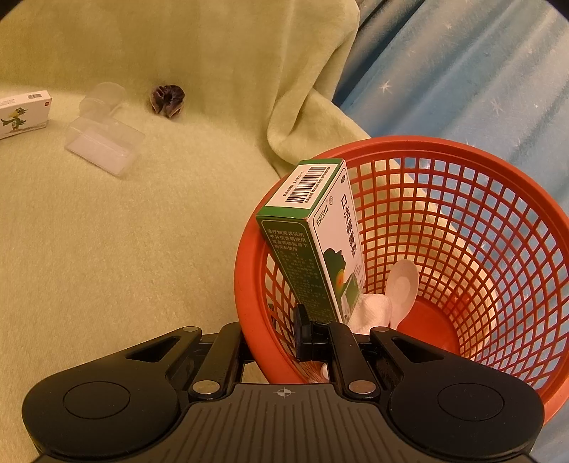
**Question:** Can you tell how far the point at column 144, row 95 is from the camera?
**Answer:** 37.6 centimeters

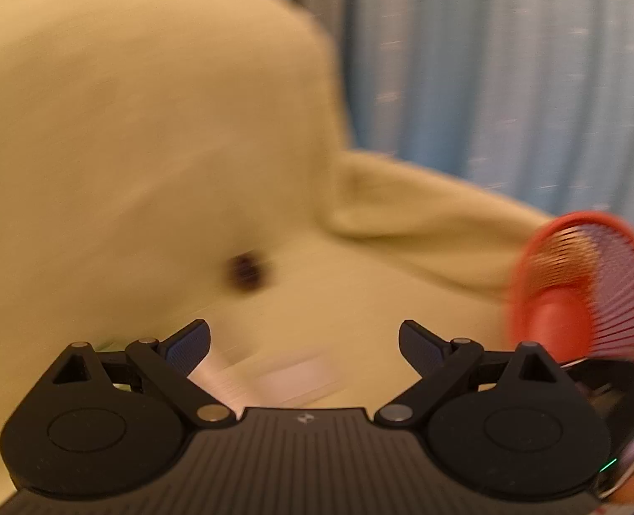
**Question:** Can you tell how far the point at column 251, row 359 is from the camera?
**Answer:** 35.1 centimeters

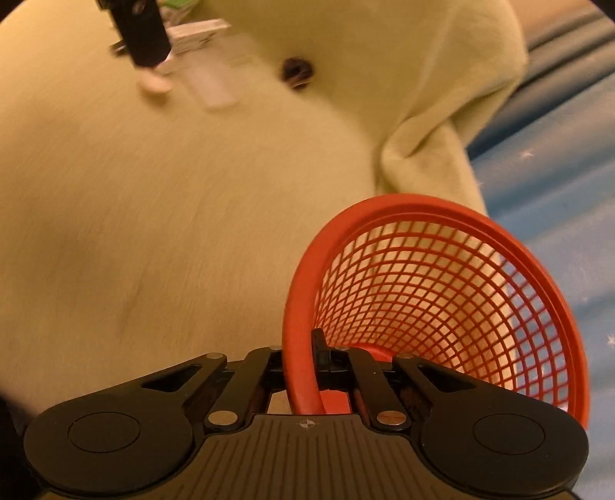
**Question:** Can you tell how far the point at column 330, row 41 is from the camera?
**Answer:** 39.4 centimeters

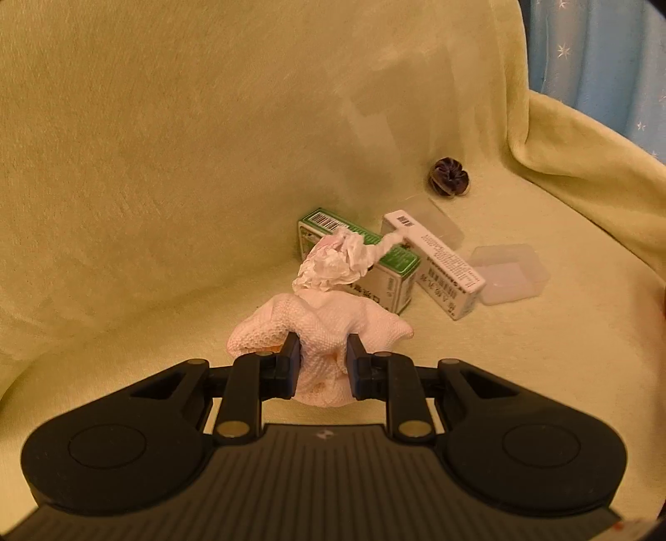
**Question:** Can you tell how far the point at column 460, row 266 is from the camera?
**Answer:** 27.1 centimeters

